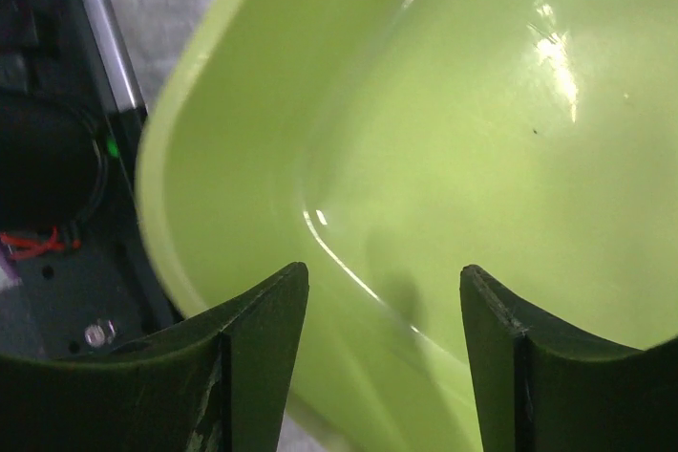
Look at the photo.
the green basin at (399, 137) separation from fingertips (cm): 7.5
